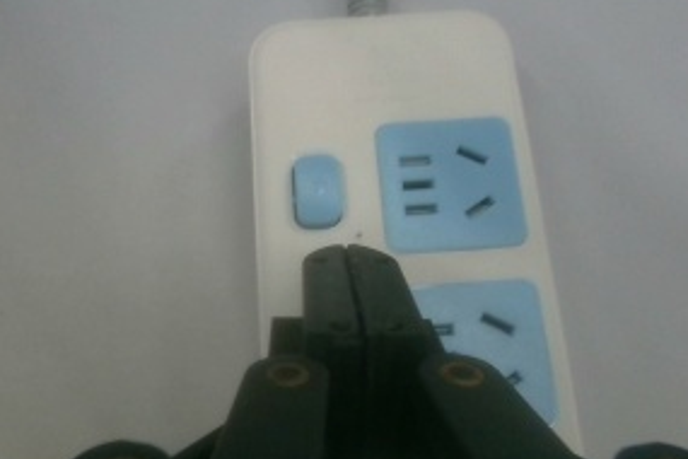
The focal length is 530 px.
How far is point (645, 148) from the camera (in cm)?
16.4
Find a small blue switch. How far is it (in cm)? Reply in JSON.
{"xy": [319, 187], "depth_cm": 13.0}
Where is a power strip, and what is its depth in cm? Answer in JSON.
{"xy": [394, 163], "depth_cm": 13.2}
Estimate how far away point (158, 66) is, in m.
0.173
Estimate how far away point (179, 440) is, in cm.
14.5
